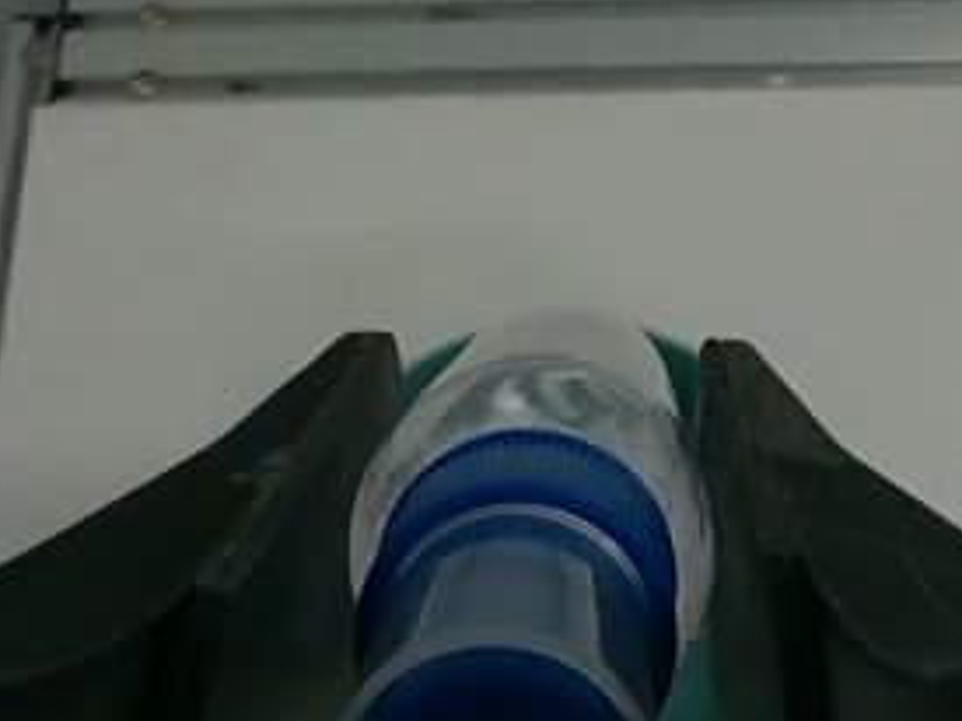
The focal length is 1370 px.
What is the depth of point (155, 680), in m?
0.068
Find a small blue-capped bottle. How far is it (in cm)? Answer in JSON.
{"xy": [512, 666], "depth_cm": 8.6}
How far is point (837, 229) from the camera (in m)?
0.487
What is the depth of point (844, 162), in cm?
49.5
